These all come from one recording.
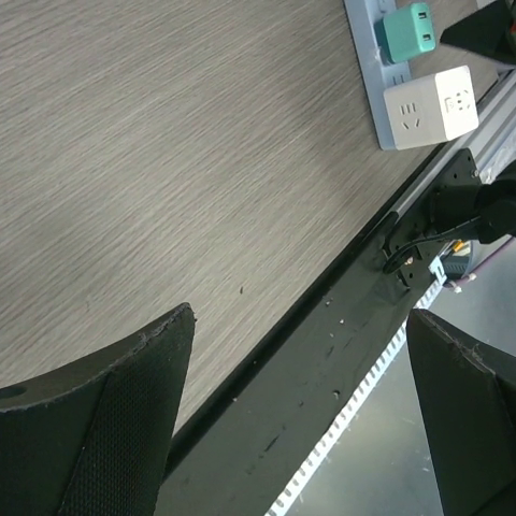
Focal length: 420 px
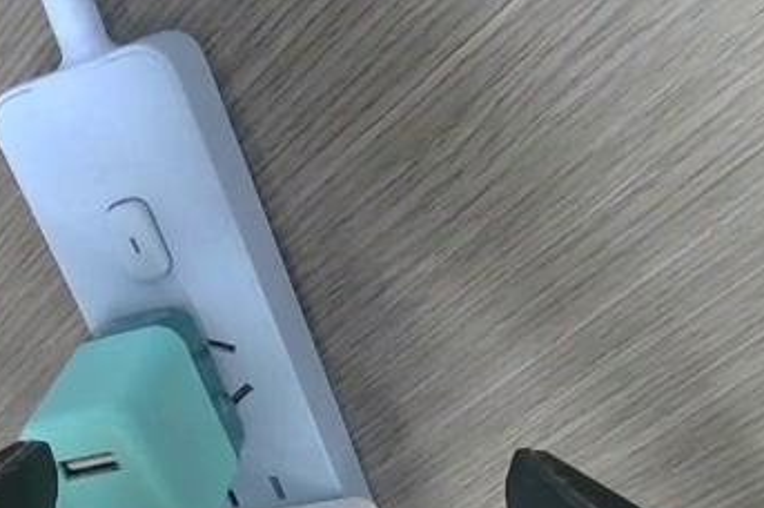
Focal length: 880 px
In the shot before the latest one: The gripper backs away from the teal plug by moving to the left.
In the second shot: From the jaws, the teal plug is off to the left as seen in the photo.
